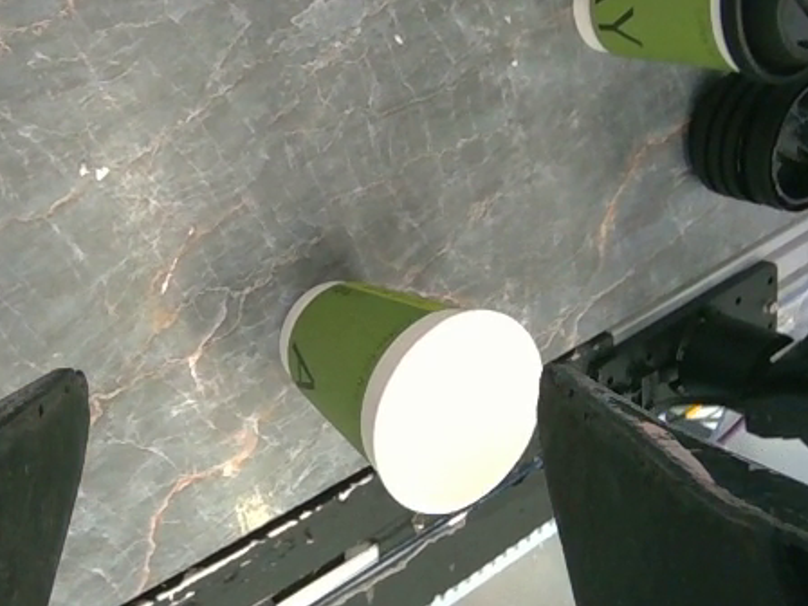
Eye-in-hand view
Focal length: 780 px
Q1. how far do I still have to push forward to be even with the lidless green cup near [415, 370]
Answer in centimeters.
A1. 8.7

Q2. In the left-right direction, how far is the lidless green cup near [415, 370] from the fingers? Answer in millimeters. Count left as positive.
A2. -40

